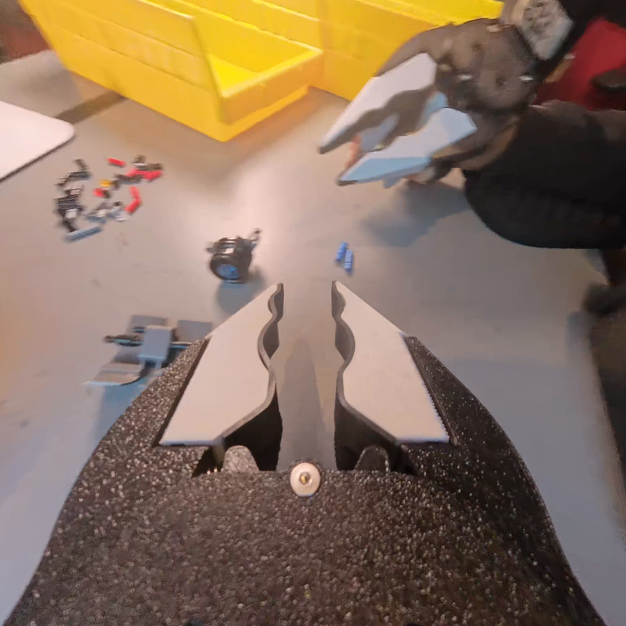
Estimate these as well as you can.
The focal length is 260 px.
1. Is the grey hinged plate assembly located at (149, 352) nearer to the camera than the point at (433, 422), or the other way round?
point at (433, 422)
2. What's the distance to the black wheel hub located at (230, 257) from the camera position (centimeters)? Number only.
18.5
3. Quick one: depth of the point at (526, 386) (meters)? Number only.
0.191
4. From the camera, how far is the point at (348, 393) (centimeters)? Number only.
7.5
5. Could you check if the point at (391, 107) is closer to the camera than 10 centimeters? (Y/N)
N
